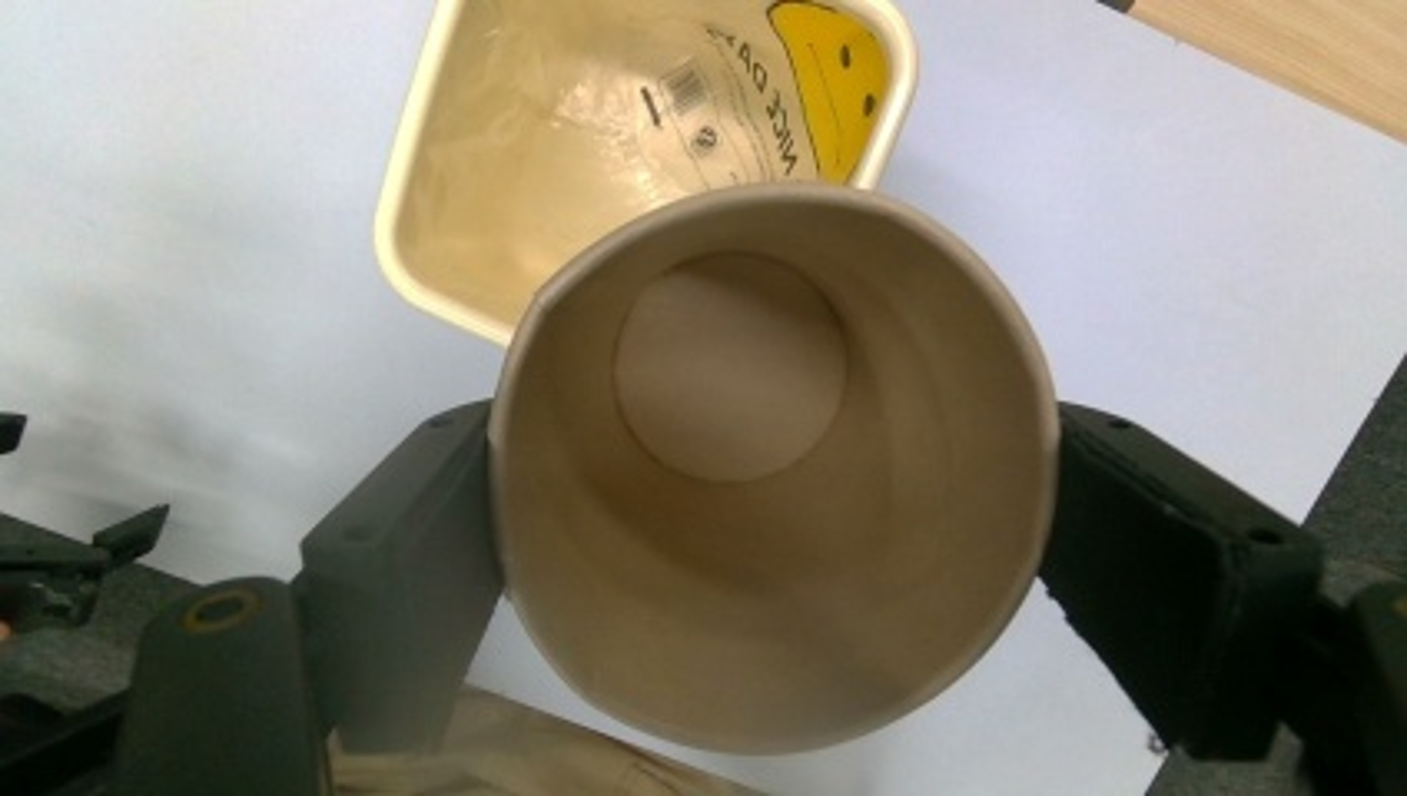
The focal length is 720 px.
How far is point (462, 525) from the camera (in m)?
0.080
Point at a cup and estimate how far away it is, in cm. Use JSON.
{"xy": [771, 462], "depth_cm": 17.6}
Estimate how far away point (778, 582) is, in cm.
13.8
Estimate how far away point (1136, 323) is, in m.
0.403
